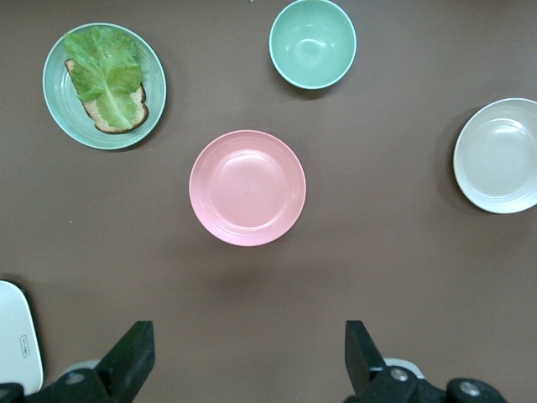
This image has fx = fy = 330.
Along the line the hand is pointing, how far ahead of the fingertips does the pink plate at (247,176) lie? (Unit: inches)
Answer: Looks like 16.4 in.
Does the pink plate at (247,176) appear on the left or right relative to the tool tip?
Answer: Pretty sure it's left.
